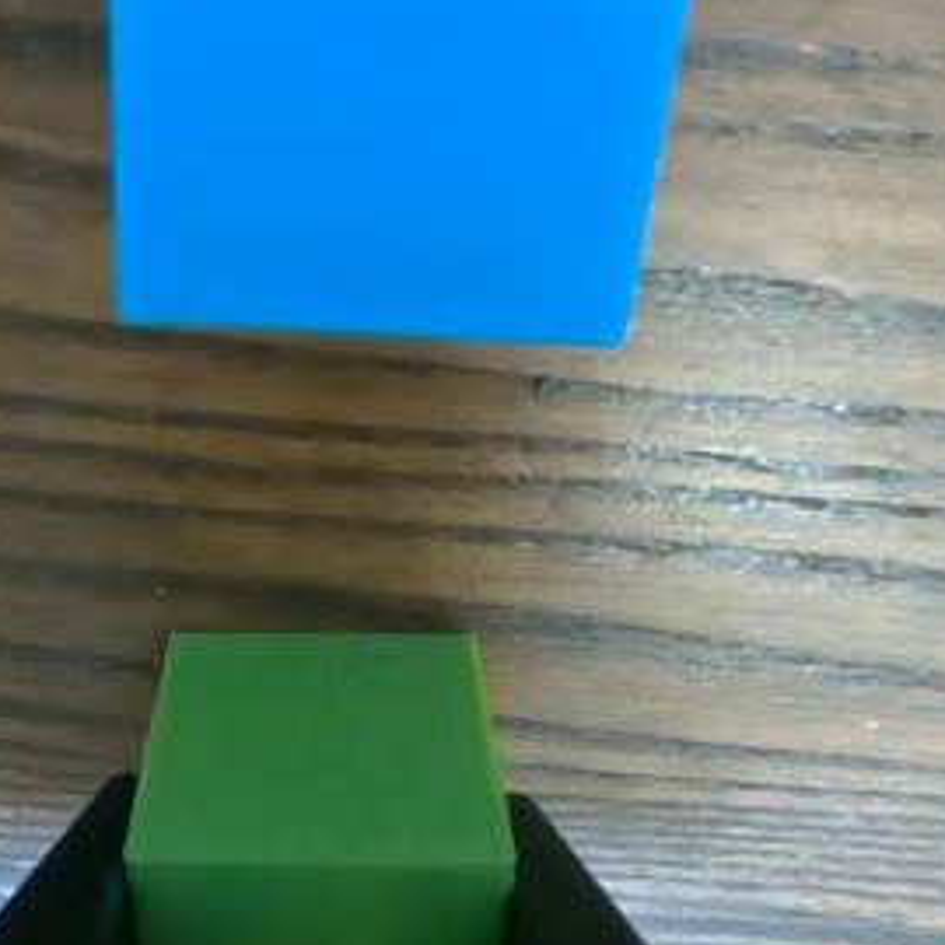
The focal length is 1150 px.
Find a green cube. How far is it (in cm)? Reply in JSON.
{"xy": [323, 831], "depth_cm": 7.8}
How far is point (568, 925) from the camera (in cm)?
7.2
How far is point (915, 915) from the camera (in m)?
0.11
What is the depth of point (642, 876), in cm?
11.3
